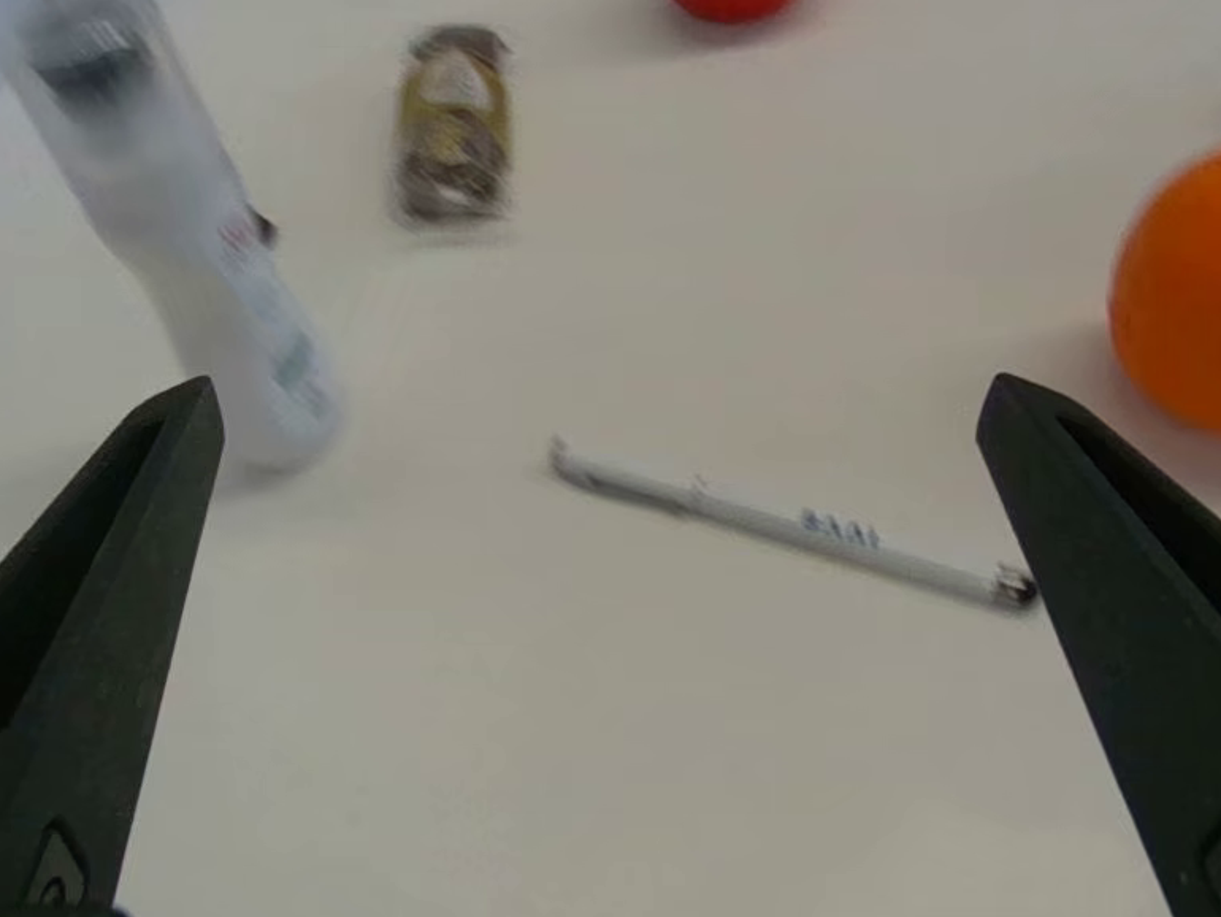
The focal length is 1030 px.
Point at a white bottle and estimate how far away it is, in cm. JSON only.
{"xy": [95, 70], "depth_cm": 23.0}
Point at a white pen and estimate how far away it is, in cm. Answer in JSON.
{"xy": [820, 533], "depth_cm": 27.2}
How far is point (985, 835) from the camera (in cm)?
22.3
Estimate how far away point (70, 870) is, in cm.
7.6
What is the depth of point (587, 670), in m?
0.266
